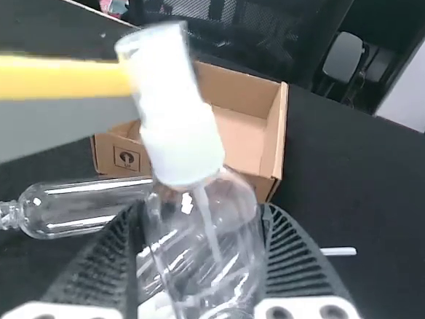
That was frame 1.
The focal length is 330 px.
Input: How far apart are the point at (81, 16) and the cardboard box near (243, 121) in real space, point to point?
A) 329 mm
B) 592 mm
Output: A) 329 mm
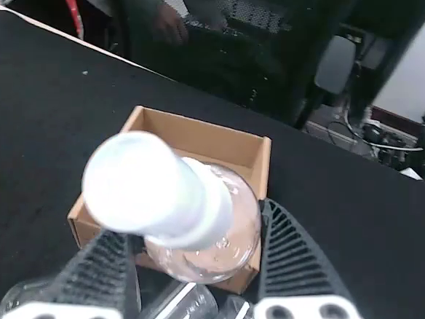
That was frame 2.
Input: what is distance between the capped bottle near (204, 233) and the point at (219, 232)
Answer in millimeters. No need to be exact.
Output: 10 mm
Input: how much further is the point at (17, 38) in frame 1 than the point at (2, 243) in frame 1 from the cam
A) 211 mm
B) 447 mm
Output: A) 211 mm
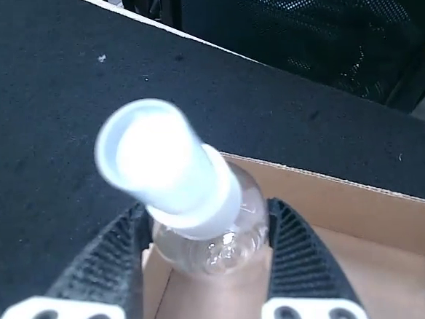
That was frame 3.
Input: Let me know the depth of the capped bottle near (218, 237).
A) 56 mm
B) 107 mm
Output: B) 107 mm
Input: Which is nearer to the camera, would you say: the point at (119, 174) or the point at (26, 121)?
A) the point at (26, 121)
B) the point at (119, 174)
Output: B) the point at (119, 174)
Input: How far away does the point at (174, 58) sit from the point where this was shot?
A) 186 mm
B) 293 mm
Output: B) 293 mm
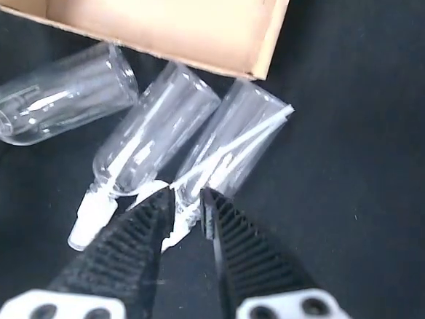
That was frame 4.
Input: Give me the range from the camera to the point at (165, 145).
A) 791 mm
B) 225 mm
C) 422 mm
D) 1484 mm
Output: B) 225 mm
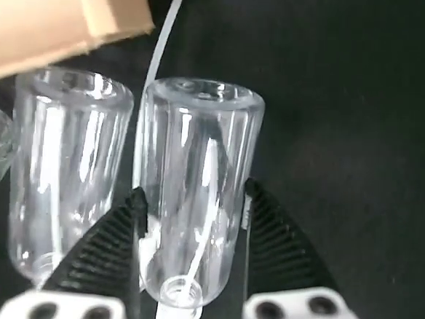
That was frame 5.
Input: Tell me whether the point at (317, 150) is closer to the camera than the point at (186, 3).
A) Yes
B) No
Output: B) No
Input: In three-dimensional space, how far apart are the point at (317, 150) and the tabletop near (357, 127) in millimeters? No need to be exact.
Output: 19 mm
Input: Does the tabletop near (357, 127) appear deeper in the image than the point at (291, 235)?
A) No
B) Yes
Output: B) Yes
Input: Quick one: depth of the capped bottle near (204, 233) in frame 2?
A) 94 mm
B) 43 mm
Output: A) 94 mm
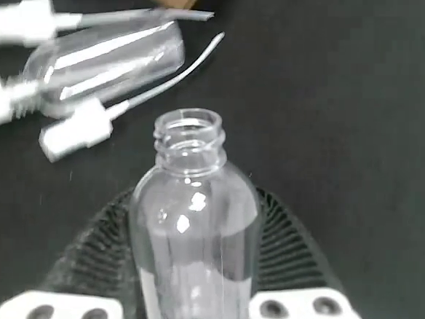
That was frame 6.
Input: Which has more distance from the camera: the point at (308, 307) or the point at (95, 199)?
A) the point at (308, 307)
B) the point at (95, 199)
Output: B) the point at (95, 199)
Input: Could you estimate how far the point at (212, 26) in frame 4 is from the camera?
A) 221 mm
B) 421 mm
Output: A) 221 mm
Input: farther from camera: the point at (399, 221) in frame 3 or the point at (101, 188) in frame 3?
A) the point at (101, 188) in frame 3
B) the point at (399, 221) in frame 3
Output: A) the point at (101, 188) in frame 3
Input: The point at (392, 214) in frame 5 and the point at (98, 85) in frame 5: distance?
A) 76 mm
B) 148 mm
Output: B) 148 mm
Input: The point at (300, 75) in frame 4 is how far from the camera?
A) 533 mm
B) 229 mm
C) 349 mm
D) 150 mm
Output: B) 229 mm
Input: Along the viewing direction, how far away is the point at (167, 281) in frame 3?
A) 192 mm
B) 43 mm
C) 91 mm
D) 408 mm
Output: A) 192 mm
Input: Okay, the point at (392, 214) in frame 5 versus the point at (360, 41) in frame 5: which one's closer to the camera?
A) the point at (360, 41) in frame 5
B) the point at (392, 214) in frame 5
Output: A) the point at (360, 41) in frame 5
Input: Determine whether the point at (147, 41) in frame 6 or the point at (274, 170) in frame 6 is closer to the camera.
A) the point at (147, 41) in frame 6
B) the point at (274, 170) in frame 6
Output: A) the point at (147, 41) in frame 6
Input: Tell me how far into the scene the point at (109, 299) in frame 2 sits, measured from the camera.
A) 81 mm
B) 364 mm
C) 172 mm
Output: A) 81 mm
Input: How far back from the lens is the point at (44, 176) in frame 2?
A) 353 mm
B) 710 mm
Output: A) 353 mm
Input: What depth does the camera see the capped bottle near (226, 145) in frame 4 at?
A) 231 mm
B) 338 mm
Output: A) 231 mm
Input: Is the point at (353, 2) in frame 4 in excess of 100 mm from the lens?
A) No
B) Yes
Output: B) Yes
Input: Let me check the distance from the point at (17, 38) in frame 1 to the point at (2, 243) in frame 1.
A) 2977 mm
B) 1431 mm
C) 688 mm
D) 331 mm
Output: D) 331 mm
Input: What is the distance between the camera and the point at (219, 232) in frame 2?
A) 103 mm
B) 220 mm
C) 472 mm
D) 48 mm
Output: A) 103 mm
